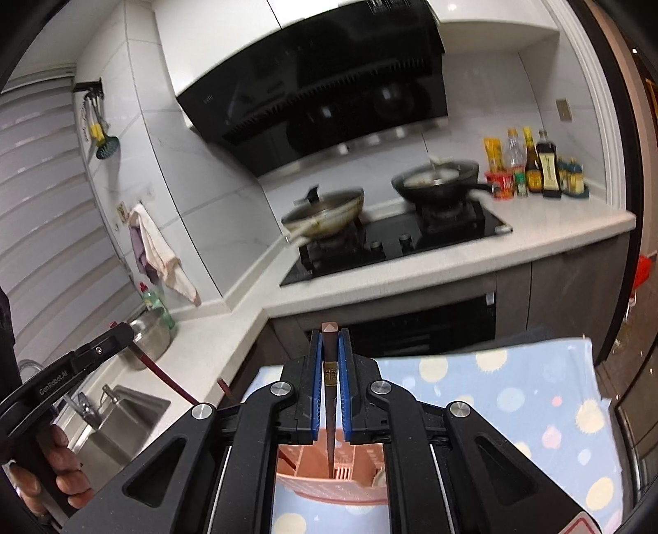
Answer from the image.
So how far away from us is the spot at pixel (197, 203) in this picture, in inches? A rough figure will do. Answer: About 29 in.
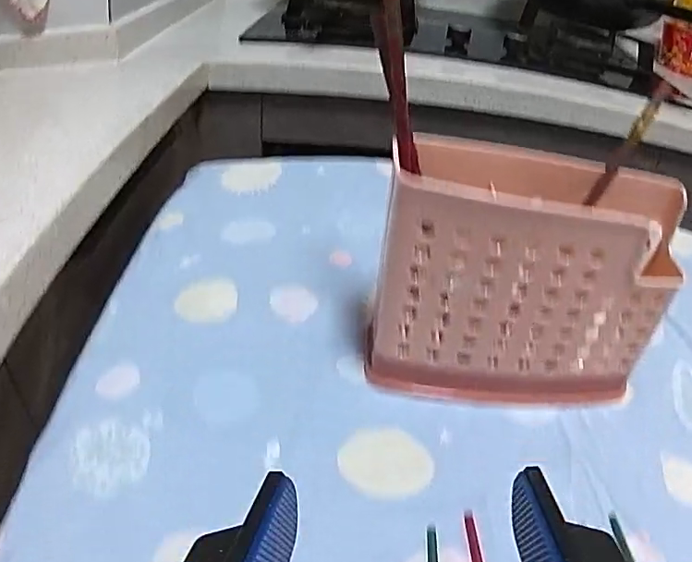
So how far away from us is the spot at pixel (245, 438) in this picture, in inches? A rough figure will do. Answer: About 12 in.
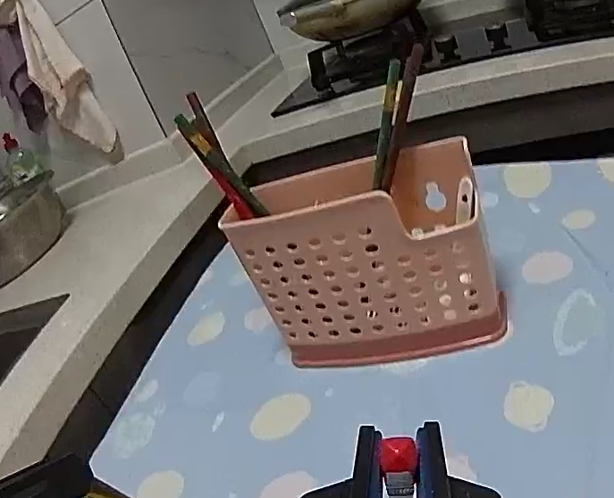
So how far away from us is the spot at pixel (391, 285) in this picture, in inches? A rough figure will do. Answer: About 16 in.
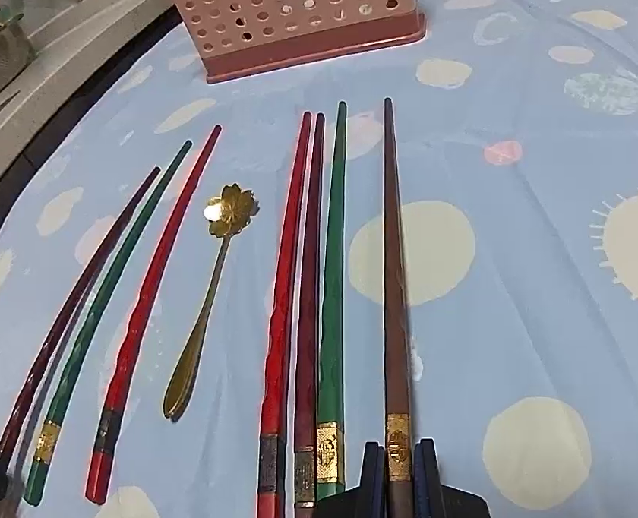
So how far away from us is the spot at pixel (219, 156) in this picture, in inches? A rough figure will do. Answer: About 11 in.
